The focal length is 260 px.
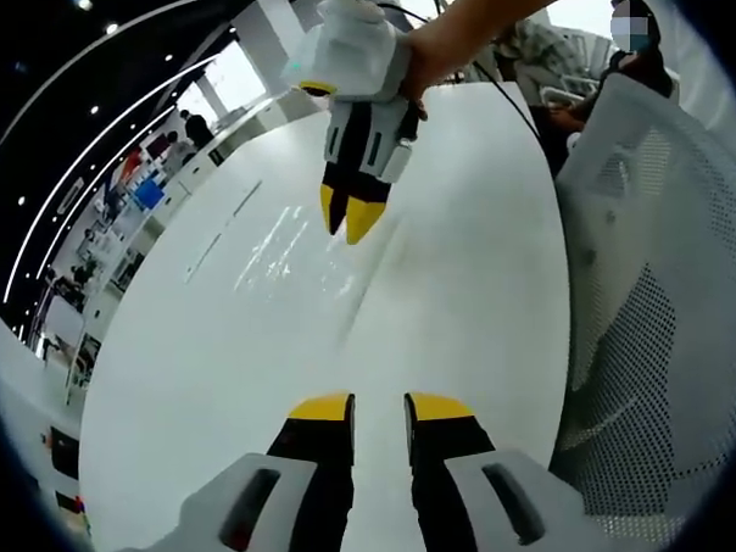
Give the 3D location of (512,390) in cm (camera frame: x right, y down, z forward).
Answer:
(10.3, 8.2, 15.0)

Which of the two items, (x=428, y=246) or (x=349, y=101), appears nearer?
(x=349, y=101)

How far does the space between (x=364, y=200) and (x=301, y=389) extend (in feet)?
0.581

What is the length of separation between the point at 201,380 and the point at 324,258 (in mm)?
235

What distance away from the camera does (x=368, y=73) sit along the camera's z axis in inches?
4.96

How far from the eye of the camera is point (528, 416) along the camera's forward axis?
134 mm

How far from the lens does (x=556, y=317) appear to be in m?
0.164

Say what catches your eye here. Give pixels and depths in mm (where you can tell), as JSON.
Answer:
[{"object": "clear resealable bag", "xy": [299, 244]}, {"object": "white mesh chair", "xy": [662, 299]}, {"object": "white table", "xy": [467, 286], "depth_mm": 213}, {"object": "person", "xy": [614, 67]}]

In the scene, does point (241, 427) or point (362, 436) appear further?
point (241, 427)

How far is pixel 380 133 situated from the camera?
6.84 inches

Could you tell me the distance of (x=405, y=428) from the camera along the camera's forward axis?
0.542ft

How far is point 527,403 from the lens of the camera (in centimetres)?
14.0

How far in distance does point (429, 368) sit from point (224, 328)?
27.0 cm

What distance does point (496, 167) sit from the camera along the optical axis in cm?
28.8

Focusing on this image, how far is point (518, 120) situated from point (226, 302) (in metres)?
0.575

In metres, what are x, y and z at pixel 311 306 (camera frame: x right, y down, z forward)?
(-0.060, 0.032, 0.269)

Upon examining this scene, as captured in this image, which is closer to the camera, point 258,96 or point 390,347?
point 390,347

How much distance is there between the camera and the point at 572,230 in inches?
8.28
